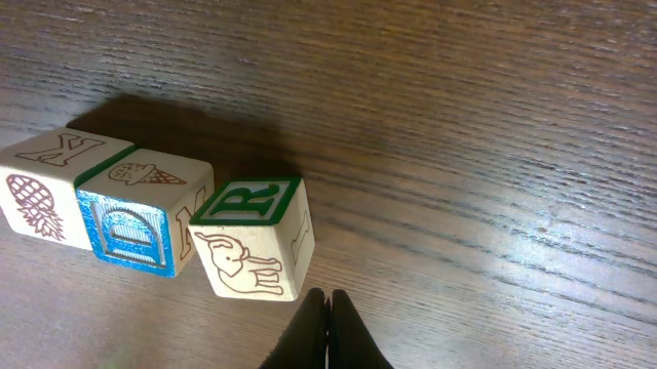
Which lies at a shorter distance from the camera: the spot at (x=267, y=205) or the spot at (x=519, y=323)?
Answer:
The spot at (x=267, y=205).
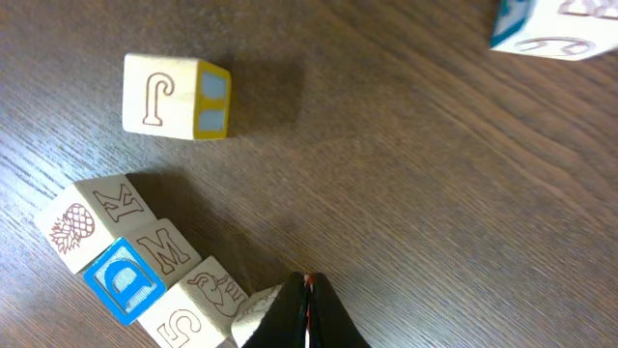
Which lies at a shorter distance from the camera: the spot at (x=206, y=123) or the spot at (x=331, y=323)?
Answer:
The spot at (x=331, y=323).
